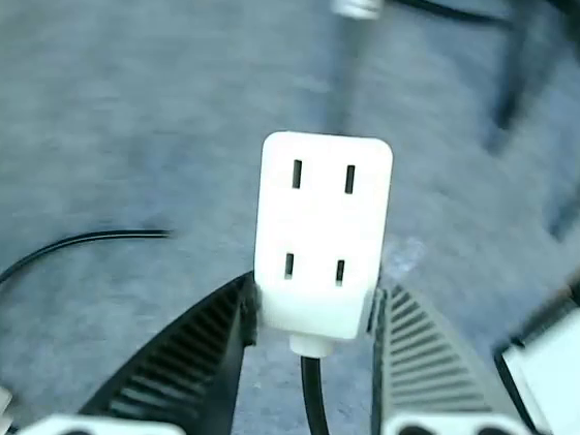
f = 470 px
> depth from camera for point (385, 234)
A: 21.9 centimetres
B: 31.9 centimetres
A
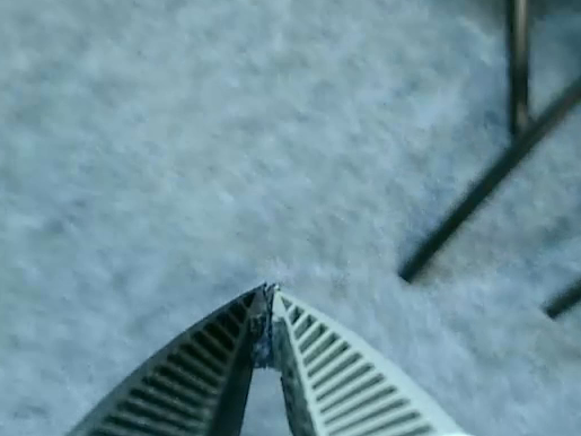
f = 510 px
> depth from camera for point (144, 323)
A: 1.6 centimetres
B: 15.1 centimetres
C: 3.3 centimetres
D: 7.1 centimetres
B
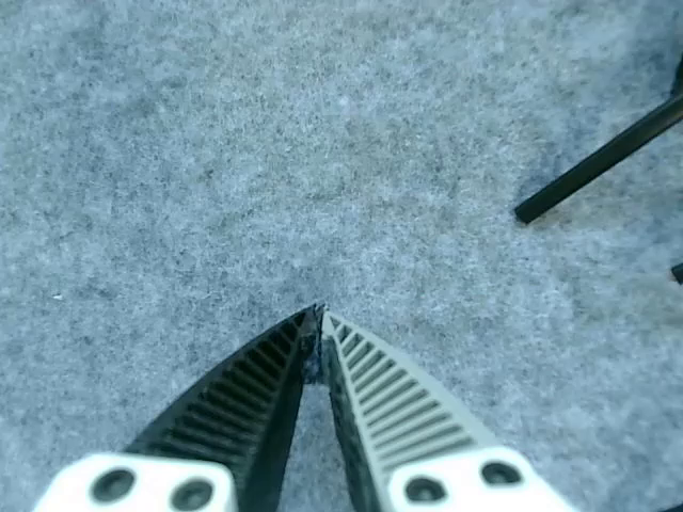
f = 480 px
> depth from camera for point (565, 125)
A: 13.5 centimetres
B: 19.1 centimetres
A
